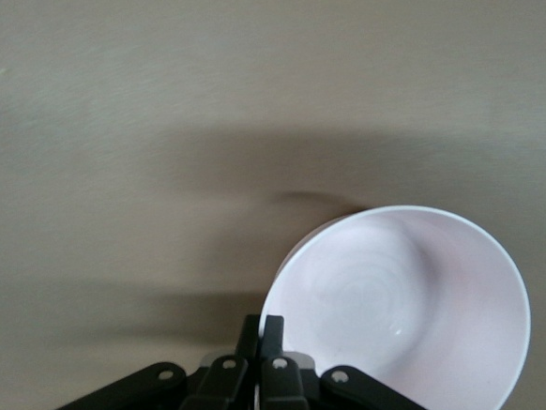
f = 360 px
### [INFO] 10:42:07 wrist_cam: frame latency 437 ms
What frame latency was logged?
437 ms

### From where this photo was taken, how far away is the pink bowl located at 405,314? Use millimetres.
178 millimetres

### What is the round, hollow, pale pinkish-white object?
A bowl

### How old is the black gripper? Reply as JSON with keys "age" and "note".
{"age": null, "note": "can't tell from the photo"}

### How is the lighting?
The lighting is dim and casts soft shadows on the beige surface.

